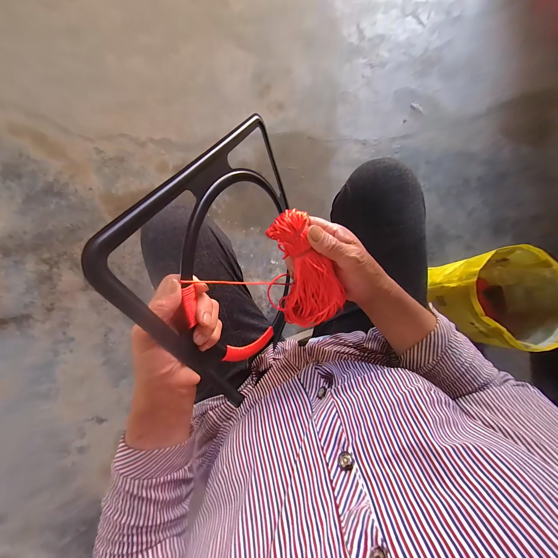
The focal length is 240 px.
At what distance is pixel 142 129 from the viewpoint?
0.85 m

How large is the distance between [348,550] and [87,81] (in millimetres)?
1347

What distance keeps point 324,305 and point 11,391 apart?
1033mm

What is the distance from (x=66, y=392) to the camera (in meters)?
0.74

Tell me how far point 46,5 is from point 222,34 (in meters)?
0.68

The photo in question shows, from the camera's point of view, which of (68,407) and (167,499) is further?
(68,407)

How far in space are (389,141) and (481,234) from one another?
0.45m

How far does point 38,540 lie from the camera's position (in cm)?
69.2

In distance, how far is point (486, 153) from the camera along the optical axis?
87.6 cm

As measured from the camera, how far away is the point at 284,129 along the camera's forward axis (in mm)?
880

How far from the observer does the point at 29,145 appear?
2.739 feet

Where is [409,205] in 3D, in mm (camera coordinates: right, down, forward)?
(209, -117, 384)

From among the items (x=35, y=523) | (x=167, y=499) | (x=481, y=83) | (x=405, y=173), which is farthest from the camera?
(x=481, y=83)

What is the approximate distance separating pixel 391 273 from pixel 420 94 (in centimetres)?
90.0

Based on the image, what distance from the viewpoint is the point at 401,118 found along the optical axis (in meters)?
0.89

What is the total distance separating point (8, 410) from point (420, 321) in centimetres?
114.1

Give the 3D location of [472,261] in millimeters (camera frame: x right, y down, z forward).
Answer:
(474, -43, 587)

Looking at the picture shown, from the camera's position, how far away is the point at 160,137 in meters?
0.85

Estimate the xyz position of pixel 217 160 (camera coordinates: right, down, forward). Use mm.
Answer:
(-69, -135, 272)

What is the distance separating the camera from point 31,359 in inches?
29.63

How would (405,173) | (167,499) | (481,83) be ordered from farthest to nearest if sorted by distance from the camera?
(481,83) → (405,173) → (167,499)

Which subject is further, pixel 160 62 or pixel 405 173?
pixel 160 62

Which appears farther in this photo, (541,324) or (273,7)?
(273,7)
